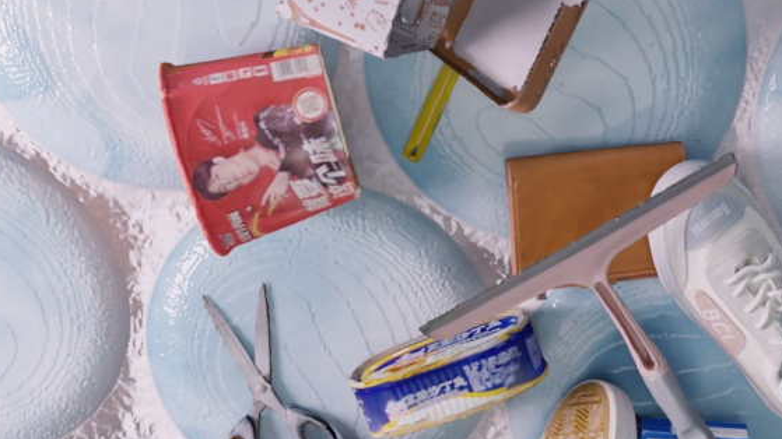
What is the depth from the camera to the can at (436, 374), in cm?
97.8
